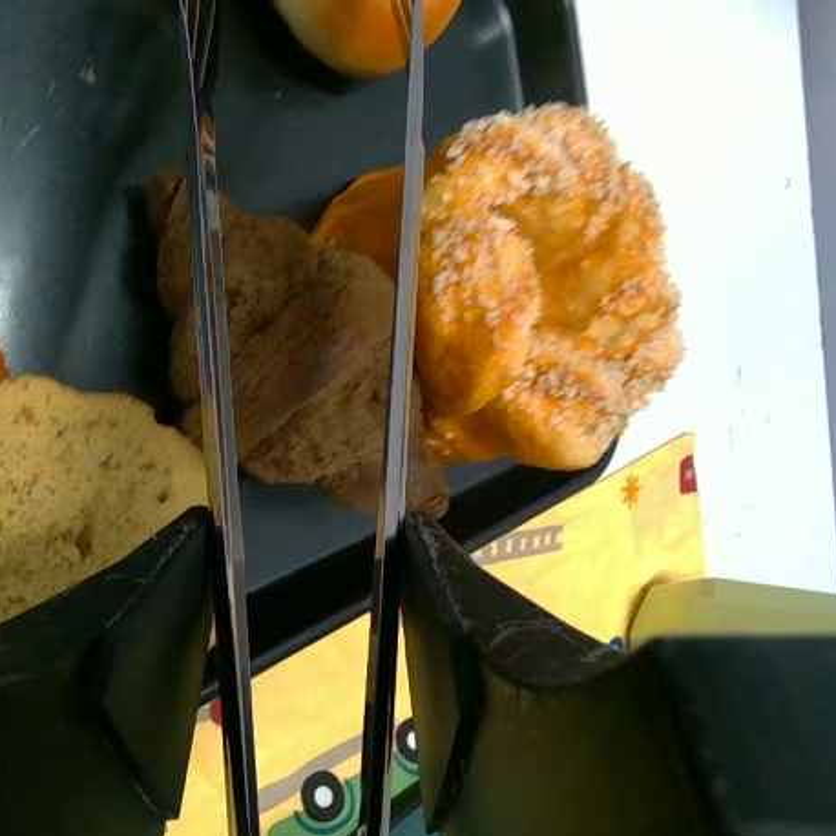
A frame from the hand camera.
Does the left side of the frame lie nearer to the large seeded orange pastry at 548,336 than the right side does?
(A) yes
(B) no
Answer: (B)
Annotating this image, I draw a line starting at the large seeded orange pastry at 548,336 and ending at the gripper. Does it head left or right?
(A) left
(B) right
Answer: (A)
